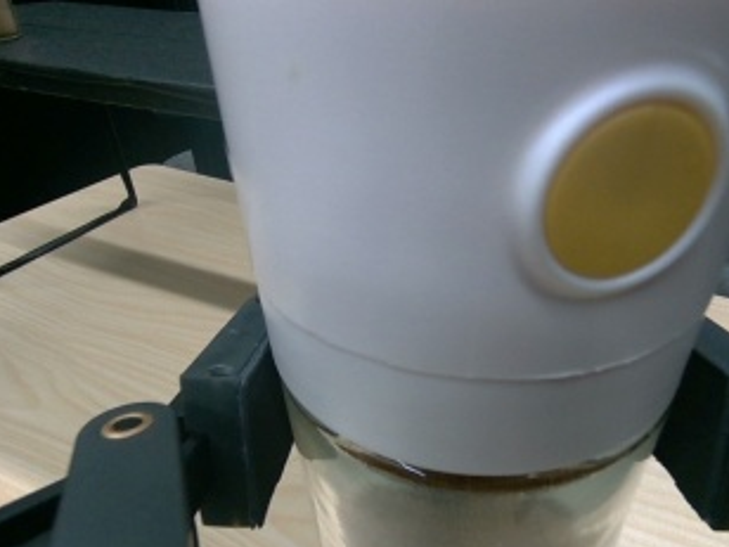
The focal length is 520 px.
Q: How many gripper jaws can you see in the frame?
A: Two gripper jaws are visible.
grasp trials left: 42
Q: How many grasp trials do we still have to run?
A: 42 grasp trials left
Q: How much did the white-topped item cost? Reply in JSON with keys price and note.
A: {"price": null, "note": "can't tell the price from a photo"}
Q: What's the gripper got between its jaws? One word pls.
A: Container
Q: How wide does the round yellow disc near 633,188 measure? Roughly is fine. Don't use digits.
A: Two centimetres
